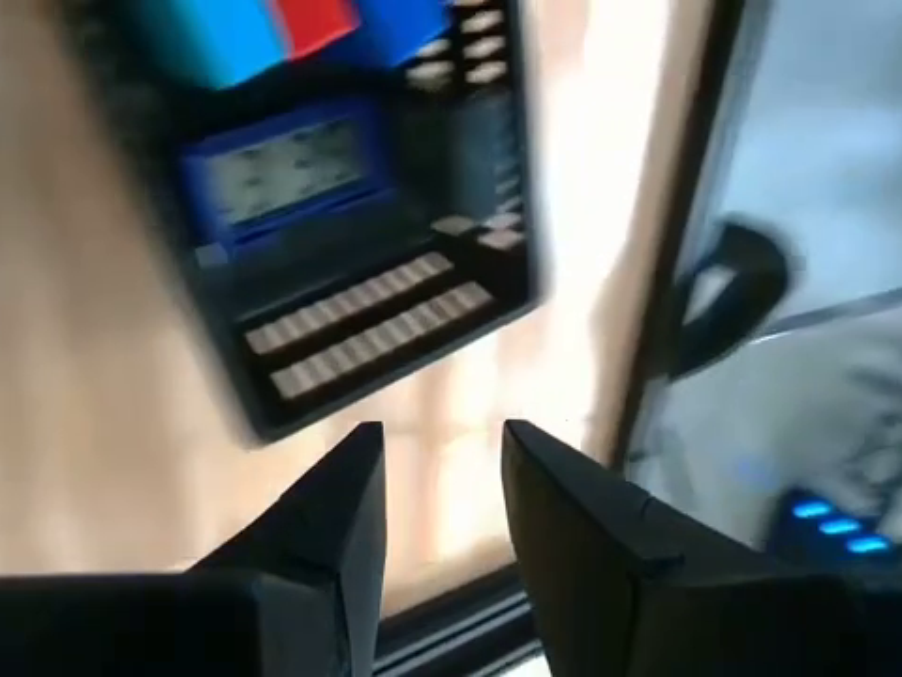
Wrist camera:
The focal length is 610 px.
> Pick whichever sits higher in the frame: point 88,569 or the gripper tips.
The gripper tips
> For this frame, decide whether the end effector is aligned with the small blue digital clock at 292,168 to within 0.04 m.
No
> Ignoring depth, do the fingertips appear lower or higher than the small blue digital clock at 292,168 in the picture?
Lower
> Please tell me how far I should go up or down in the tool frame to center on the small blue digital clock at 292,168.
0.038 m up
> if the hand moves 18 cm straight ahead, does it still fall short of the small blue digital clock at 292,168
No
